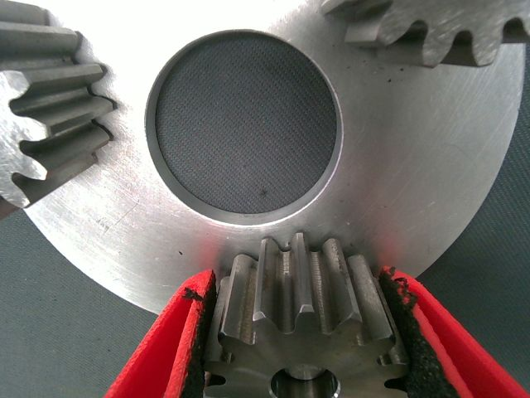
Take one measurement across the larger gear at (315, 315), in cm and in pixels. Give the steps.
Real span: about 4.5 cm
Opposite edges: (214, 315), (390, 315)
Apparent span = 390 - 214 = 176 px
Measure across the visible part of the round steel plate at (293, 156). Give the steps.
Real span: about 10.8 cm
Opposite edges: (98, 156), (503, 156)
Apparent span = 503 - 98 = 405 px
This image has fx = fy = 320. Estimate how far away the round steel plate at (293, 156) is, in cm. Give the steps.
Distance from the camera = focal length * real span / apparent span = 320 * 10.8 / 405 = 8.5 cm
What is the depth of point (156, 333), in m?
0.068
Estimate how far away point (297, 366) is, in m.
0.075
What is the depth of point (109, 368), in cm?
13.3
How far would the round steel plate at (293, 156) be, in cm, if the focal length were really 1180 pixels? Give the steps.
Distance from the camera = focal length * real span / apparent span = 1180 * 10.8 / 405 = 31.5 cm
